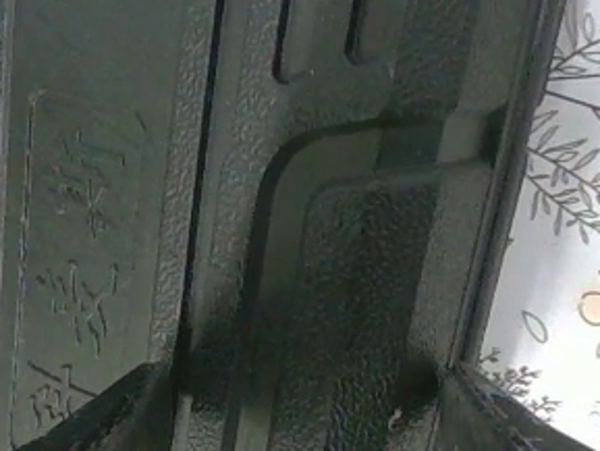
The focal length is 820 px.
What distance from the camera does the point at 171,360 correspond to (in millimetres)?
150

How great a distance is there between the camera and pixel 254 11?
0.130 m

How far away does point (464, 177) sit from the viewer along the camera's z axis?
12.9cm

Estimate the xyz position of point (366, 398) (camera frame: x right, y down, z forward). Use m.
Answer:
(0.011, 0.028, 0.132)

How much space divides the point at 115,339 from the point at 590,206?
102 millimetres

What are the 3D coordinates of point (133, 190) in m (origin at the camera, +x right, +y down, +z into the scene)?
(-0.030, -0.006, 0.148)

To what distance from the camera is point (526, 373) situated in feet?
0.604

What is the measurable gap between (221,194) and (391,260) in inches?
1.23

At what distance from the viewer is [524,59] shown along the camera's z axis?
0.447 ft

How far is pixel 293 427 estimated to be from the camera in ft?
0.446

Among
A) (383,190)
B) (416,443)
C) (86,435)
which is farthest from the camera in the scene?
(416,443)

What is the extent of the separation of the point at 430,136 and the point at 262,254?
34 millimetres

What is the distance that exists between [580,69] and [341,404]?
8.8 centimetres

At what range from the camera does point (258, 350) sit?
0.450 feet

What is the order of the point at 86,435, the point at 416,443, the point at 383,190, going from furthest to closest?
1. the point at 416,443
2. the point at 383,190
3. the point at 86,435

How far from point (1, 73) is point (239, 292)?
0.067m

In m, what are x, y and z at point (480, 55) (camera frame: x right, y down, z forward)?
(0.027, -0.025, 0.121)

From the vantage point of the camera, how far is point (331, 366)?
0.131 m

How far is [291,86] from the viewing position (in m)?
0.128

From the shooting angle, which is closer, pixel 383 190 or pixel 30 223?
pixel 383 190

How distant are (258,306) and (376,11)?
2.00 inches

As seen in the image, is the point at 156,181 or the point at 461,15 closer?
the point at 461,15

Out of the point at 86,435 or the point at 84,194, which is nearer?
the point at 86,435
